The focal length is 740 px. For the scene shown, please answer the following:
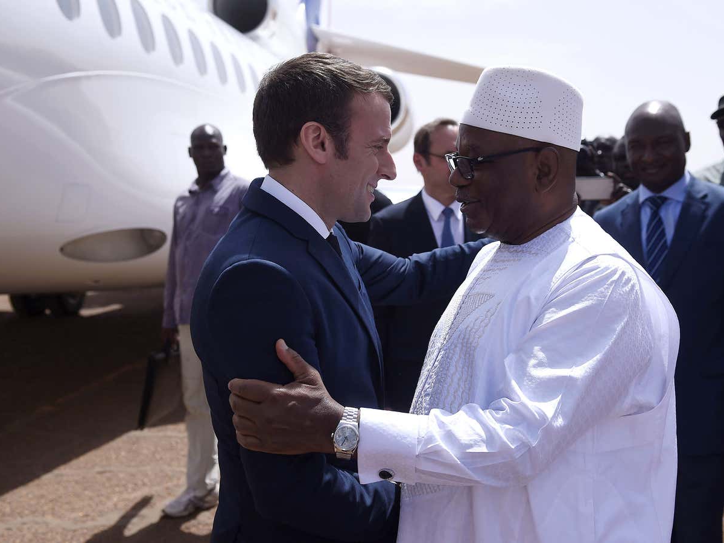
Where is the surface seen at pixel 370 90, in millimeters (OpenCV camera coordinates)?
(20, -409, 1671)

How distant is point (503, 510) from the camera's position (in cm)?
146

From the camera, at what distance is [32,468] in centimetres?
505

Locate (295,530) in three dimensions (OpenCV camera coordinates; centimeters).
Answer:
(-14, 55, 157)

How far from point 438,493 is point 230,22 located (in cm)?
1090

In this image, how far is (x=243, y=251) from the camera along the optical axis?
151 centimetres

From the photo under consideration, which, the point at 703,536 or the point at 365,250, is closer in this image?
the point at 365,250

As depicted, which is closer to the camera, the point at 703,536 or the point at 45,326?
the point at 703,536

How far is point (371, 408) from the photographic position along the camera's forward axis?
151 centimetres

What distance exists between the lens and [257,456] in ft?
4.71

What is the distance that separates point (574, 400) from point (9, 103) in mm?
4561

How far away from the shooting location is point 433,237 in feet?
11.8

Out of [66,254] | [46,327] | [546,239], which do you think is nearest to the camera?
[546,239]

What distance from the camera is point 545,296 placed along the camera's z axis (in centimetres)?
145

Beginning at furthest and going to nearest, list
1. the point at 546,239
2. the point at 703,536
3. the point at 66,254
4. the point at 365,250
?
the point at 66,254 → the point at 703,536 → the point at 365,250 → the point at 546,239

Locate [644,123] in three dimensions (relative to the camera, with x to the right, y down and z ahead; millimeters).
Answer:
(1224, -641, 3144)

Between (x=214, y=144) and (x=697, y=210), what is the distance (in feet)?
9.59

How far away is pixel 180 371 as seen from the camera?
436 cm

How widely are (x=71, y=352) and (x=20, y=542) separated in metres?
5.50

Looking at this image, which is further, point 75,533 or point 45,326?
point 45,326

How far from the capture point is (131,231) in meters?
6.84

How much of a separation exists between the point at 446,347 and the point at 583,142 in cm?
347

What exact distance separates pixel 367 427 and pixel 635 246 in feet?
6.88
